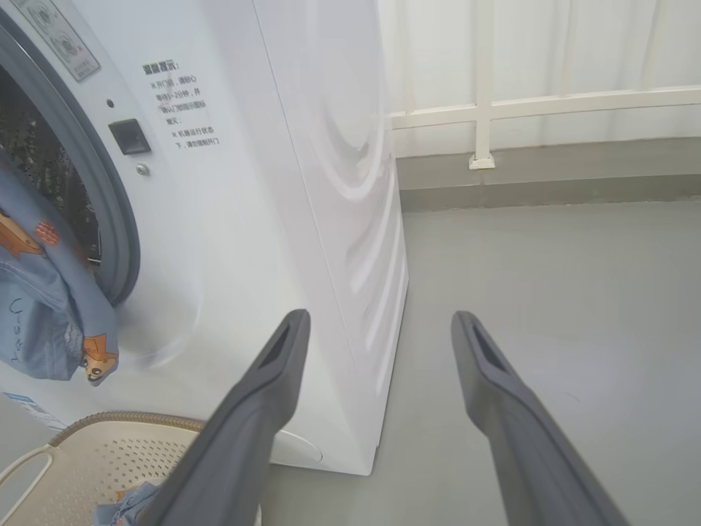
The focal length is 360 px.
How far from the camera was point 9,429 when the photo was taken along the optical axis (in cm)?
65.4

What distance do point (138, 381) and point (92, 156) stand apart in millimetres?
268

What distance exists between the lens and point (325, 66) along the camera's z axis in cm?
29.8

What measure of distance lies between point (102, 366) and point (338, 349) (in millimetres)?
219

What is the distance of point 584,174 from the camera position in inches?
32.79

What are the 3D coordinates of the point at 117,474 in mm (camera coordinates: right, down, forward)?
(-327, 298, 506)

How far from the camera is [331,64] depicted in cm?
31.5

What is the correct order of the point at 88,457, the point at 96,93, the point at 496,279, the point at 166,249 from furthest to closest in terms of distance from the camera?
the point at 496,279 → the point at 88,457 → the point at 166,249 → the point at 96,93

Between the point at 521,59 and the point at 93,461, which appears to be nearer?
the point at 93,461

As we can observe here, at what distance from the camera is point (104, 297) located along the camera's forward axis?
0.34 metres

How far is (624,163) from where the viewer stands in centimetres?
83.7

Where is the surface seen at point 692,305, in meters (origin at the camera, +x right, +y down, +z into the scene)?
(0.584, 0.073, 0.560)

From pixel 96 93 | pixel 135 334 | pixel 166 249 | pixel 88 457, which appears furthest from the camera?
pixel 88 457

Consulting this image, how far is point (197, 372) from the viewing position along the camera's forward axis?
0.37 m

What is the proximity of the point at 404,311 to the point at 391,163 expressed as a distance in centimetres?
28.6

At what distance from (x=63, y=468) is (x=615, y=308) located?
0.86m

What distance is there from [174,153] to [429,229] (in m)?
0.74

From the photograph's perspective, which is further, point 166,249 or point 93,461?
point 93,461

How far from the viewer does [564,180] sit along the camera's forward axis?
2.732 feet

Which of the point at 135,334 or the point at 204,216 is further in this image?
the point at 135,334

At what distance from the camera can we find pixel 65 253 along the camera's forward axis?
312 mm

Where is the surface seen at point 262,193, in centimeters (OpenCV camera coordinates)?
(-5.3, -4.2, 22.1)

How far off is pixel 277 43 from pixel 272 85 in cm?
2.9
